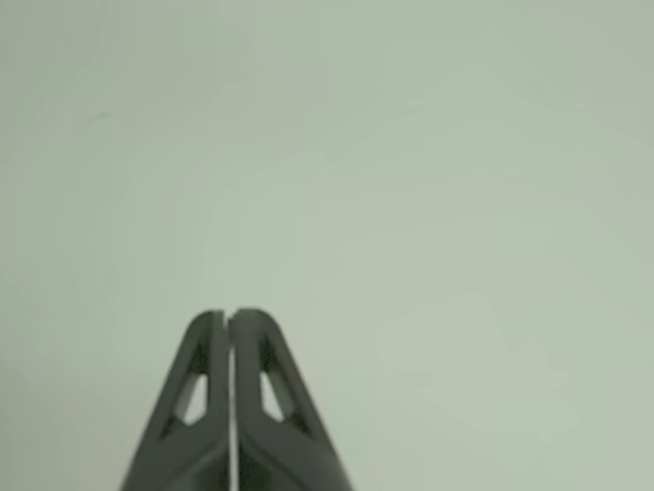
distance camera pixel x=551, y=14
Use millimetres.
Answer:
Roughly 632 mm from the viewpoint.
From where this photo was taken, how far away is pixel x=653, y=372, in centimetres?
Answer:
82.0 cm or so.
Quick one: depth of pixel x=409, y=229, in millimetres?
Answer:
The depth is 705 mm.
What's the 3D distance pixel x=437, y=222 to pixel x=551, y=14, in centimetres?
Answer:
That's roughly 20.6 cm.
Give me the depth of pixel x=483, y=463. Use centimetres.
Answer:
The camera is 85.3 cm from pixel x=483, y=463.
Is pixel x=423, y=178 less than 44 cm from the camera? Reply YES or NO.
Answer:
NO.
